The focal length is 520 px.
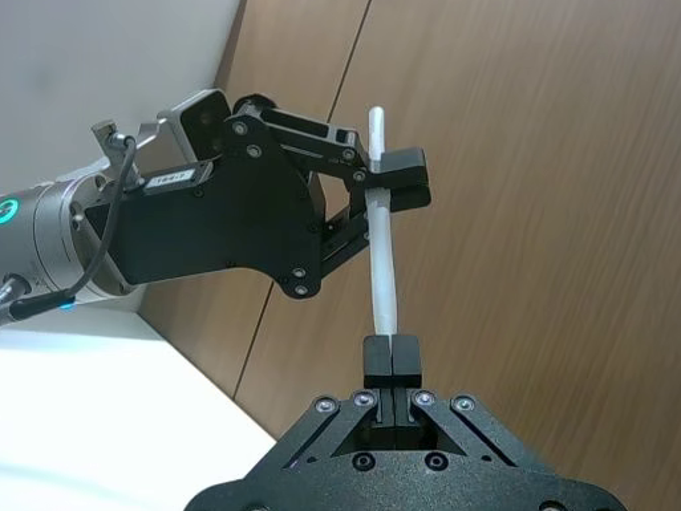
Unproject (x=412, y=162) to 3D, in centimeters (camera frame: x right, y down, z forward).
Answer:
(3.0, -3.9, 22.1)

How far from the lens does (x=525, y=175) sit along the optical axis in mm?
578

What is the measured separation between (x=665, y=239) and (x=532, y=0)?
330mm

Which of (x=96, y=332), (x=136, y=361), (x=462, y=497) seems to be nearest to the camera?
(x=462, y=497)

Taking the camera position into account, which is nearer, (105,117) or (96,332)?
(96,332)

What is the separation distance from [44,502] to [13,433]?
13.0cm

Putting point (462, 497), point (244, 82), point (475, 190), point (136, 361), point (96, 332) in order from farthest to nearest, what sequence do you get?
1. point (244, 82)
2. point (96, 332)
3. point (136, 361)
4. point (475, 190)
5. point (462, 497)

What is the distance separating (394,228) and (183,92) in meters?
0.79

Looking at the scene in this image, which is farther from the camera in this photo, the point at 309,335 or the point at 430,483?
the point at 309,335

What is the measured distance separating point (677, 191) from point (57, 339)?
2.991 feet

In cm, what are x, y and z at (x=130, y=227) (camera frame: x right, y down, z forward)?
(-9.6, -1.3, 24.2)

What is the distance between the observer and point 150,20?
114.5 cm

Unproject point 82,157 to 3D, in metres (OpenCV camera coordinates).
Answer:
(-0.559, -0.213, 1.151)

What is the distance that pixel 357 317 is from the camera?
731 mm

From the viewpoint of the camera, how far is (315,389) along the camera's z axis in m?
0.77

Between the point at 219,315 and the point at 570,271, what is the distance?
68.4cm

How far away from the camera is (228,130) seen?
0.701 ft

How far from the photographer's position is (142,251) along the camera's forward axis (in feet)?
0.82

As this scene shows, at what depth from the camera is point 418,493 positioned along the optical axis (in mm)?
111

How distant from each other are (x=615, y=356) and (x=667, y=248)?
0.356 ft

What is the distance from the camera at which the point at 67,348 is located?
0.86m

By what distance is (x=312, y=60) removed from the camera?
3.123 feet

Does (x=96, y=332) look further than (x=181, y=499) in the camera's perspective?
Yes
